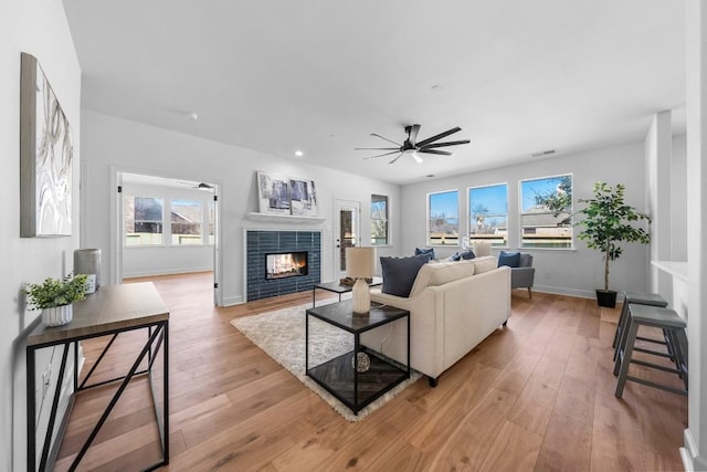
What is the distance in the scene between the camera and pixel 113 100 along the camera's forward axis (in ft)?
9.99

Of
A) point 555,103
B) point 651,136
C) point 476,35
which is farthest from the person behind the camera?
point 651,136

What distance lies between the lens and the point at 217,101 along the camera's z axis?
3084 mm

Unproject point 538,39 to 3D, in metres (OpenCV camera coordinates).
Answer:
(1.45, -1.54, 2.08)

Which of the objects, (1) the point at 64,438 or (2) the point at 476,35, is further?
(2) the point at 476,35

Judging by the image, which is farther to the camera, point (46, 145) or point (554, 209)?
point (554, 209)

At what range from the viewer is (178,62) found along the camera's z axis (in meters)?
2.38

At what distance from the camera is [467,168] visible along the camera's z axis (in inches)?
233

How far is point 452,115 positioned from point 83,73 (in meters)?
3.94

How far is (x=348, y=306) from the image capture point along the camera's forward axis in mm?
2256

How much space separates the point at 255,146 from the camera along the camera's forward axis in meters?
4.63

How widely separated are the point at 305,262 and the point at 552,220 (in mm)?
5057

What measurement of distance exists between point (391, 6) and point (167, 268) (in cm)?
823

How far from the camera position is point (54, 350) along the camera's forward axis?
1.58 meters

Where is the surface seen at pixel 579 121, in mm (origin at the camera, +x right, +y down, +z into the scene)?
(3038, -1545, 3566)

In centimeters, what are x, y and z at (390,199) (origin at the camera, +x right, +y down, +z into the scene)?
(107, -105, 764)

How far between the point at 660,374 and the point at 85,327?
399 cm

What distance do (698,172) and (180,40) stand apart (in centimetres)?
339

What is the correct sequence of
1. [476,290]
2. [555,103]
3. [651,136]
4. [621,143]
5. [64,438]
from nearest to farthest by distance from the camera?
[64,438] → [476,290] → [555,103] → [651,136] → [621,143]

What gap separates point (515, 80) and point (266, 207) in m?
4.02

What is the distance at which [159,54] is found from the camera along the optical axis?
228 cm

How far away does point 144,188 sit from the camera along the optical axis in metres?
7.13
